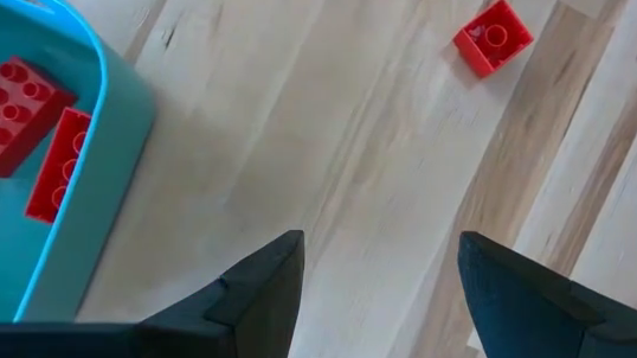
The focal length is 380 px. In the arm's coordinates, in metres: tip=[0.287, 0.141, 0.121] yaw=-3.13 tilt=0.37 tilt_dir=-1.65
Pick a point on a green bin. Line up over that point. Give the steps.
Green bin: pixel (84, 192)
Spot straight below the gripper: (362, 219)
Offset right in the picture ≈ -0.131 m
Offset up in the picture ≈ 0.018 m
Picture right, in the arm's axes = (cos(yaw), sin(yaw)) = (cos(-3.13), sin(-3.13)) = (-1.000, -0.012)
Picture up, in the arm's axes = (-sin(yaw), cos(yaw)) = (0.012, -1.000)
Move = offset right · picture right + offset up · picture up = -0.131 · (-1.000, -0.012) + 0.018 · (0.012, -1.000) = (0.131, -0.016) m
Goal = tip + move = (0.287, 0.141) + (0.131, -0.016) = (0.418, 0.125) m
Length of the move = √(0.131² + (-0.016)²) = 0.132 m
Lined up already (within 0.02 m)? 0.132 ≥ 0.02, so no
